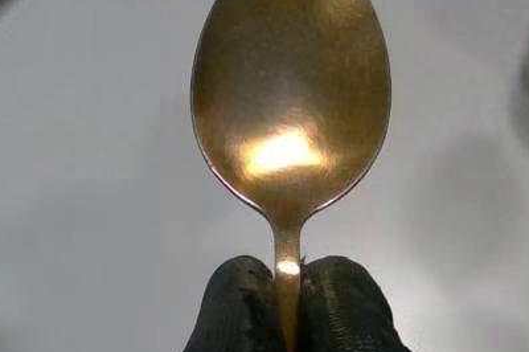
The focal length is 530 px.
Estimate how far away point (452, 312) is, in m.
0.169
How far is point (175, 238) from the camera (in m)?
0.197
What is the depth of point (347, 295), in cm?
8.2
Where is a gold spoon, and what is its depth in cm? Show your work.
Pixel: (292, 85)
Endpoints: (194, 101), (363, 171)
Size in pixels = sqrt((363 - 194)^2 + (171 - 101)^2) = 183 px
Real size: about 4.1 cm
Depth = focal length * real size / size in pixels = 530 * 4.1 / 183 = 11.9 cm
